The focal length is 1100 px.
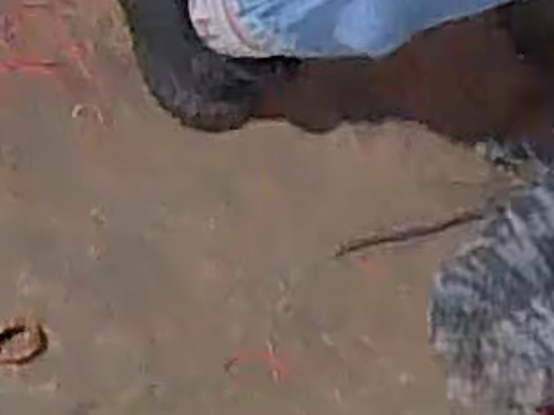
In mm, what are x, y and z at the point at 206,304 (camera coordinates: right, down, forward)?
(-49, 67, 773)

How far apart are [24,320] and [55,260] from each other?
0.048 metres

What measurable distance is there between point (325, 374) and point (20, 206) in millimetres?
250

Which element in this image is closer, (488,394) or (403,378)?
(488,394)

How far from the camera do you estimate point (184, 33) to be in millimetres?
731

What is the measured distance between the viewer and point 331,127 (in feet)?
2.641

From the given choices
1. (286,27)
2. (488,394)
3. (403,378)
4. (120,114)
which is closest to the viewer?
(488,394)

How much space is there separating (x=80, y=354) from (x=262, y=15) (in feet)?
0.878

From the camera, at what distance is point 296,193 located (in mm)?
797

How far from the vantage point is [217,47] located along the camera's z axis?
72.0cm

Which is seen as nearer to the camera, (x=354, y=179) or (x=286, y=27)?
(x=286, y=27)

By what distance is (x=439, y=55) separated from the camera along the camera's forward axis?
78.2cm

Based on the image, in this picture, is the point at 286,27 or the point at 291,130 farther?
the point at 291,130

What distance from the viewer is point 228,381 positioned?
75.0cm

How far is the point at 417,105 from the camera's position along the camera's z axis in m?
0.797

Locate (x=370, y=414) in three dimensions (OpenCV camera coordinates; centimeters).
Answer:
(6.1, 13.5, 73.4)

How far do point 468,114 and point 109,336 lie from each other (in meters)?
0.298

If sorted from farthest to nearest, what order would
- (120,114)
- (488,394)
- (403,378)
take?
1. (120,114)
2. (403,378)
3. (488,394)

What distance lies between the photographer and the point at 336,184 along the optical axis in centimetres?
79.8

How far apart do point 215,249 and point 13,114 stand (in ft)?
0.606

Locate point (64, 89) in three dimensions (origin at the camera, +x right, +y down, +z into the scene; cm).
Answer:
(-16.0, -8.9, 82.0)

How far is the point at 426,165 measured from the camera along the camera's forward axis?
0.795 m
